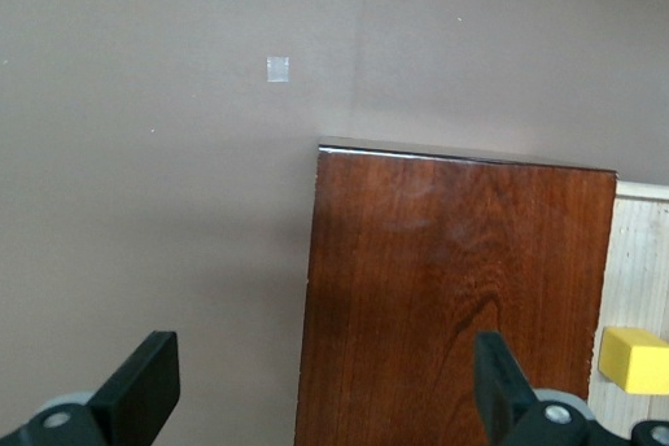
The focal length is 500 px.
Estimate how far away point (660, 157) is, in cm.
65.1
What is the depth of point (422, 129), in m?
0.625
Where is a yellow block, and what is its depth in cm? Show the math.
Pixel: (635, 358)
Endpoints: (635, 393), (639, 329)
Apparent size = sqrt((639 - 635)^2 + (393 - 329)^2) = 64 px
True size ≈ 6.7 cm
Depth = focal length * true size / apparent size = 500 * 6.7 / 64 = 52.3 cm
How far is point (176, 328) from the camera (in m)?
0.619
